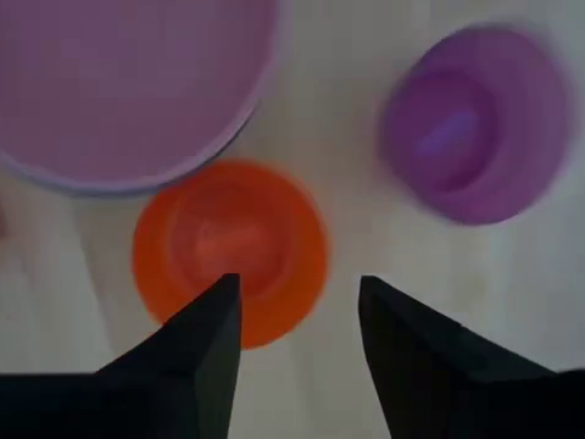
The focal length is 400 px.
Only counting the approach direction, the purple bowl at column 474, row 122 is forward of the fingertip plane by 19.1cm.
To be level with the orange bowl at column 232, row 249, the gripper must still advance 16.0cm.
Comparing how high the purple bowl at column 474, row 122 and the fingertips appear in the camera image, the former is higher.
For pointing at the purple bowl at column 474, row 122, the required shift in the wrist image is up.
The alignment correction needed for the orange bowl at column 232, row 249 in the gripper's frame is 2.7cm to the left and 6.1cm down.
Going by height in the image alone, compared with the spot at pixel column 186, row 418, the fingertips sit higher.
